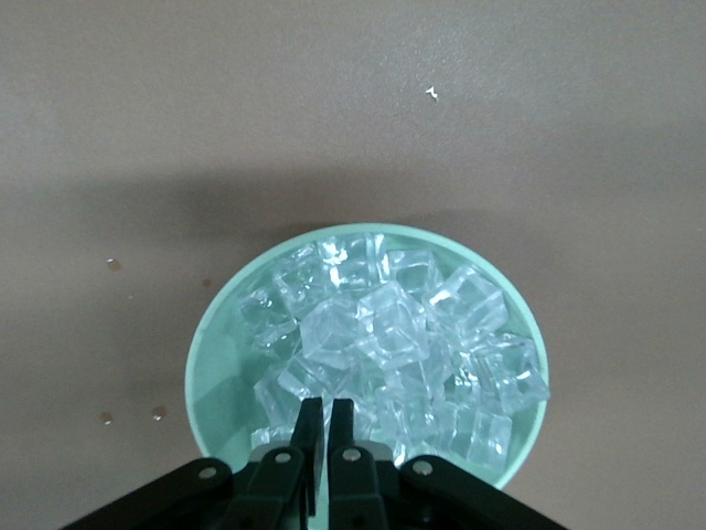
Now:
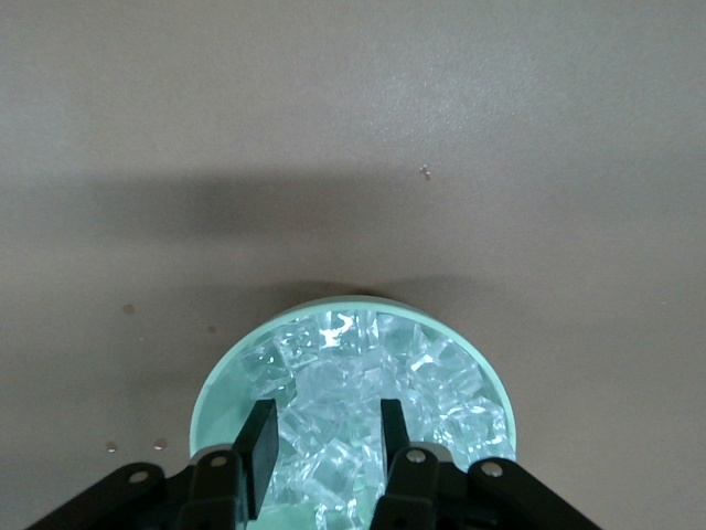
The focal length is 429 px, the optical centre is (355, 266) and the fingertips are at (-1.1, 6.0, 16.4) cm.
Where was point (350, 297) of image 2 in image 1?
[357, 223]
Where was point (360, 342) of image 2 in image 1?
[370, 278]
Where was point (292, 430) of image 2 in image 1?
[299, 382]
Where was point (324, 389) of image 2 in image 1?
[334, 332]
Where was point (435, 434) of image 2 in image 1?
[456, 378]
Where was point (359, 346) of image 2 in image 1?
[369, 280]
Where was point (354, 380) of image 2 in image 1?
[365, 321]
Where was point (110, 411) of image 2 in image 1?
[103, 379]
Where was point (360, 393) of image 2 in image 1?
[372, 335]
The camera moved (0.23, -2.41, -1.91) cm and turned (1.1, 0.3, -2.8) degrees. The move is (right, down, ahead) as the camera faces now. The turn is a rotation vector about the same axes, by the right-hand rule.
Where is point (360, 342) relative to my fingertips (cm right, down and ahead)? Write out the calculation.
In image 1: (370, 278)
Lens distortion: small
Without the rotation = (370, 278) rotated by (-1.1, -0.3, 2.8) degrees = (367, 287)
Parallax in y = 287 - 342 = -55 px
Pixels from centre = 287 - 266 = 21 px
Depth = (focal length * move down - pixels from centre * move ahead) / parallax = (429 * (-2.41) - 21 * (-1.91)) / (-55) = (-1033.89 - (-40.11)) / (-55) = -993.78 / (-55) = 18.1 cm
Right of the camera = (x - centre x) * depth / focal length = (360 - 355) * 18.1 / 429 = 0.2 cm
Down from the camera = (y - centre y) * depth / focal length = (342 - 266) * 18.1 / 429 = 3.2 cm
Offset = (right, down, depth) - fingertips = (0.2, 3.2, 18.1) - (-1.1, 6.0, 16.4) = (1.3, -2.8, 1.7) cm
Between the fingers? no
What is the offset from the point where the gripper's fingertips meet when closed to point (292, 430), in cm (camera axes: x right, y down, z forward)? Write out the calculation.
In image 1: (299, 382)
Lens distortion: small
Without the rotation = (299, 382) rotated by (-1.1, -0.3, 2.8) degrees = (291, 388)
Parallax in y = 388 - 430 = -42 px
Pixels from centre = 388 - 266 = 122 px
Depth = (focal length * move down - pixels from centre * move ahead) / parallax = (429 * (-2.41) - 122 * (-1.91)) / (-42) = (-1033.89 - (-233.02)) / (-42) = -800.87 / (-42) = 19.1 cm
Right of the camera = (x - centre x) * depth / focal length = (292 - 355) * 19.1 / 429 = -2.8 cm
Down from the camera = (y - centre y) * depth / focal length = (430 - 266) * 19.1 / 429 = 7.3 cm
Offset = (right, down, depth) - fingertips = (-2.8, 7.3, 19.1) - (-1.1, 6.0, 16.4) = (-1.7, 1.3, 2.7) cm
Between the fingers? no
